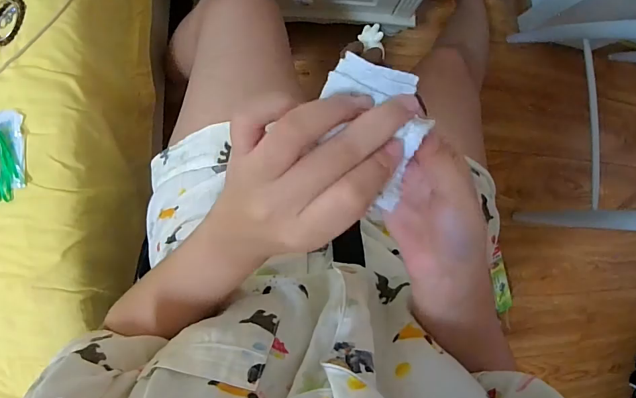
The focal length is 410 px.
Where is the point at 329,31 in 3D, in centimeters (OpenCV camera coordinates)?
(3.9, -40.9, 95.8)

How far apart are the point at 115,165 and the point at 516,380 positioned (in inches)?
23.05

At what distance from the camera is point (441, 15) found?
95.2 cm

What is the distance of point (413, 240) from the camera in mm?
276

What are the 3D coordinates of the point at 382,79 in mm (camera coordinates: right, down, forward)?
(34, -60, 204)

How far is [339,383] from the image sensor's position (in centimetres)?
22.3

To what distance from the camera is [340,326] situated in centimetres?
27.5

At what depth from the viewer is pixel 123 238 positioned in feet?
1.936

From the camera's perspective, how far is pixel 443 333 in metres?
0.297

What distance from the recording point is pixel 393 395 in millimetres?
254

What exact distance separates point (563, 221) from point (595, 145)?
35.1cm

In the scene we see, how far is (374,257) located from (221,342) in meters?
0.181

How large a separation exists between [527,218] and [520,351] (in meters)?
0.355

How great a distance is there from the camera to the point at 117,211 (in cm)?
57.7

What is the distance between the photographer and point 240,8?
499 mm

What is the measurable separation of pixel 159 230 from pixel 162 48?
0.454 metres

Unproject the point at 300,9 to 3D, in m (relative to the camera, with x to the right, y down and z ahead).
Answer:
(-0.024, -0.376, 0.758)
